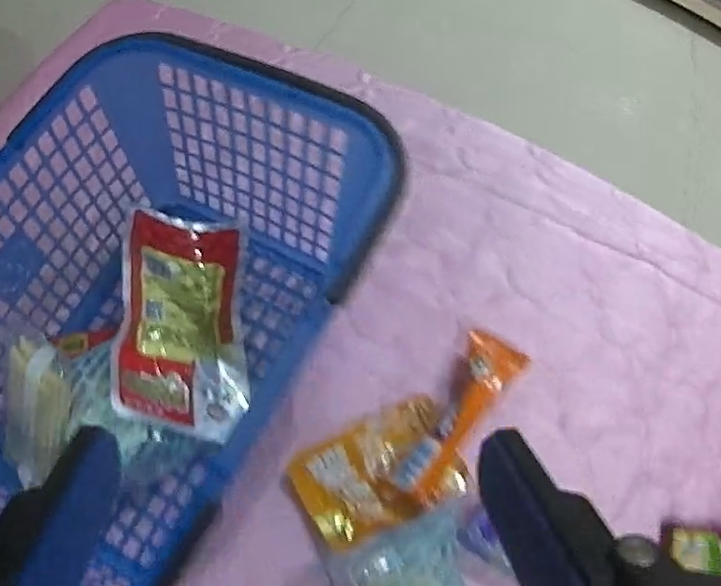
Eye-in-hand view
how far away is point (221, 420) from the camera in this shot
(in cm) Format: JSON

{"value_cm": 29.9}

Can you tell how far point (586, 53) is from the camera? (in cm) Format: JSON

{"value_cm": 108.8}

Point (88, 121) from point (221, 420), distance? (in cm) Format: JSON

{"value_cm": 17.6}

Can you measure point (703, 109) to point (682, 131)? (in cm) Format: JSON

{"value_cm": 11.8}

